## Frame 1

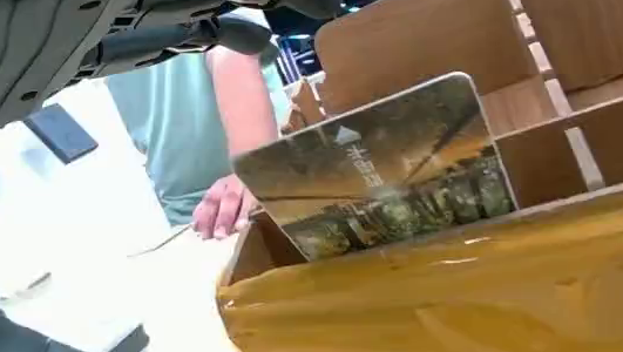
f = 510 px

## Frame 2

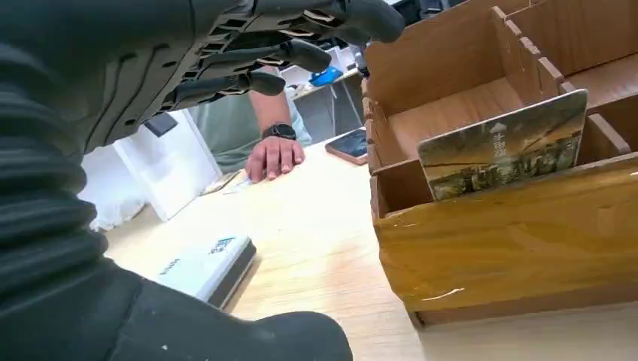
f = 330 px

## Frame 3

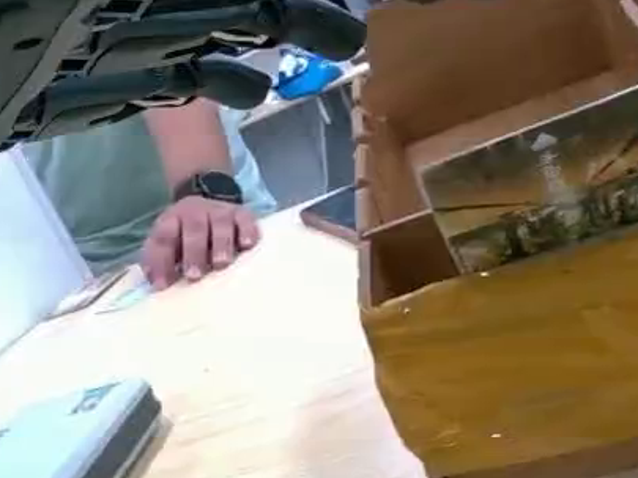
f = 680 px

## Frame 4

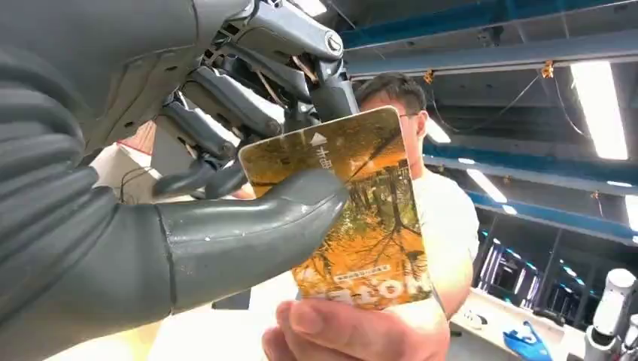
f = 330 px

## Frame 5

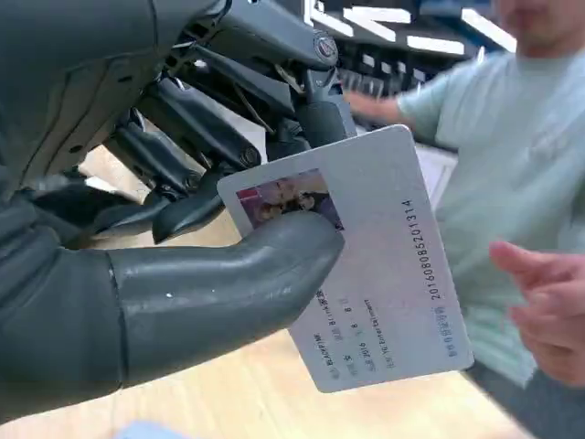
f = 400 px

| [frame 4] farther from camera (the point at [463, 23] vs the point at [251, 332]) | point at [463, 23] |
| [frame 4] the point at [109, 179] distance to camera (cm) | 140 |
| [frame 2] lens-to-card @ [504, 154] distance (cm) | 12 |
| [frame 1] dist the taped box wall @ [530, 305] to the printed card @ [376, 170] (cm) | 5 |
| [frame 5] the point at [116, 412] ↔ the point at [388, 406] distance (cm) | 25 |
